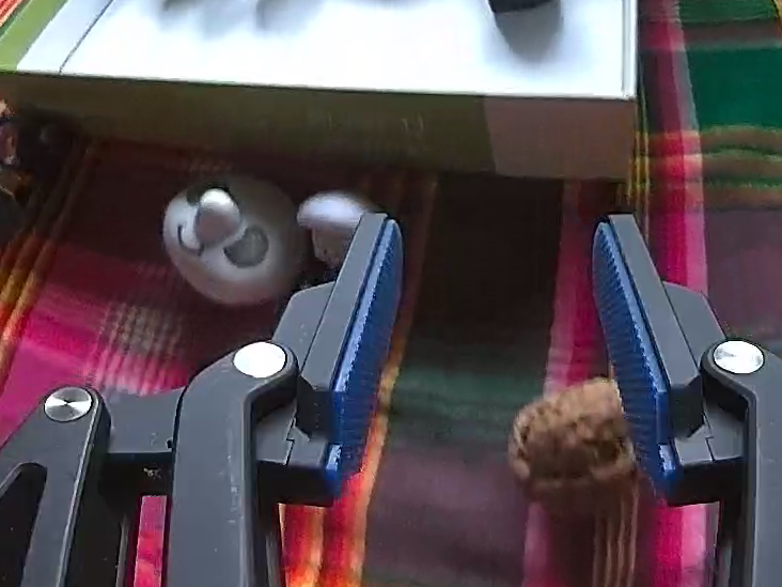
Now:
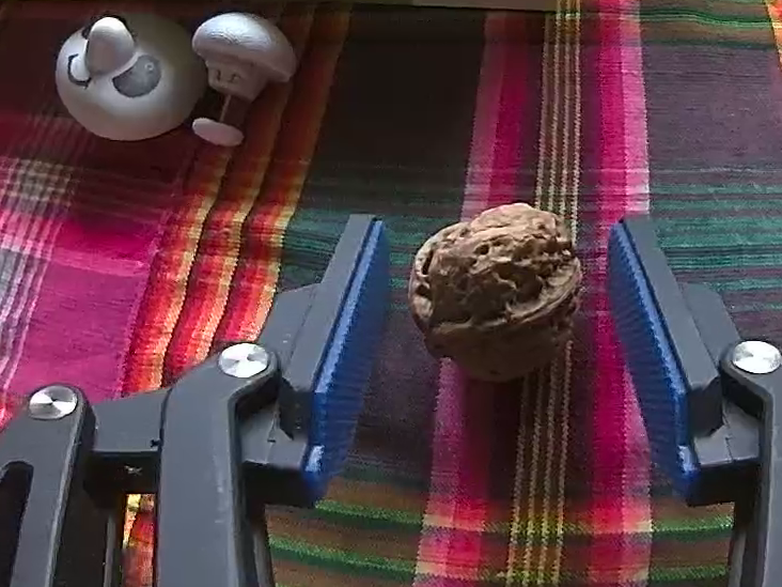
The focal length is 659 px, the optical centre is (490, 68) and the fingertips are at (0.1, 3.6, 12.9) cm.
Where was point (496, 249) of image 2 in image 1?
[583, 425]
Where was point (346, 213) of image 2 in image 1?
[443, 371]
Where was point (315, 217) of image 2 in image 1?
[417, 376]
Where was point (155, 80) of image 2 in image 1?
[263, 252]
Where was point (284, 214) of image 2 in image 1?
[389, 374]
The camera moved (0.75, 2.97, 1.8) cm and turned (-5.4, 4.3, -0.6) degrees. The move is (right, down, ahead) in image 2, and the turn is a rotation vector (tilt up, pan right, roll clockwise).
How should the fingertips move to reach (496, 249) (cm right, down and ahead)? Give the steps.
In image 1: (583, 425)
Lens distortion: too large to triangulate
Depth by eye ≈ 10.0 cm
Right of the camera = (x - centre x) × depth / focal length = (496 - 490) × 10.0 / 659 = 0.1 cm
Down from the camera = (y - centre y) × depth / focal length = (249 - 68) × 10.0 / 659 = 2.7 cm
Offset = (right, down, depth) - fingertips = (0.1, 2.7, 10.0) - (0.1, 3.6, 12.9) = (0.0, -0.9, -2.9) cm
Between the fingers? maybe
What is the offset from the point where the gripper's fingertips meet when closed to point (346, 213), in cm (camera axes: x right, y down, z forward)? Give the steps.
In image 1: (443, 371)
Lens distortion: too large to triangulate
Depth by eye ≈ 13.6 cm
Right of the camera ≈ -3.1 cm
Down from the camera ≈ 3.1 cm
Offset = (right, down, depth) - fingertips = (-3.1, 3.1, 13.6) - (0.1, 3.6, 12.9) = (-3.2, -0.5, 0.7) cm
Between the fingers? maybe
